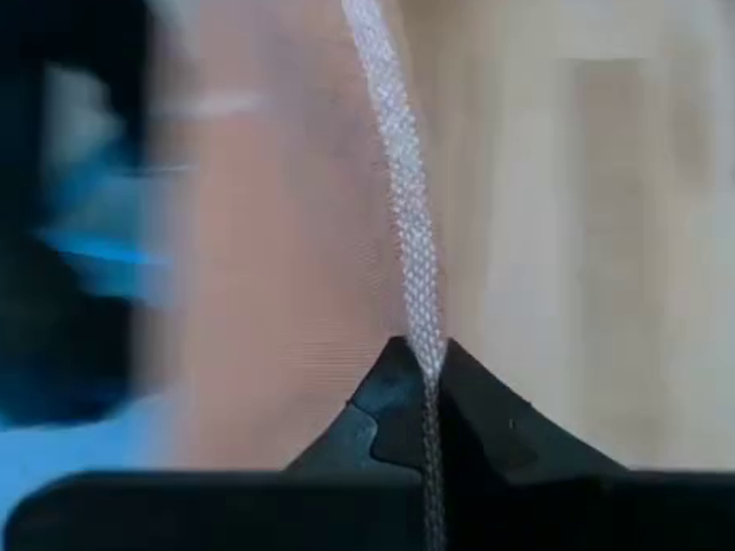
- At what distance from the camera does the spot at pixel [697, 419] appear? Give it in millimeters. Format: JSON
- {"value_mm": 258}
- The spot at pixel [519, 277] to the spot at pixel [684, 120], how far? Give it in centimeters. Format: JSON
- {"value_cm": 12.3}
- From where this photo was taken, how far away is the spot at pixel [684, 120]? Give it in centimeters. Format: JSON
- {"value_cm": 27.4}
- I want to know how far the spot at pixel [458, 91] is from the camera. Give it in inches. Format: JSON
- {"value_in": 11.6}
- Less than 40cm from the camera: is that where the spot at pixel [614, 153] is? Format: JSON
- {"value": true}
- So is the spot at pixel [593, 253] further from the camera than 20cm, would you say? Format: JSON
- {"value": true}
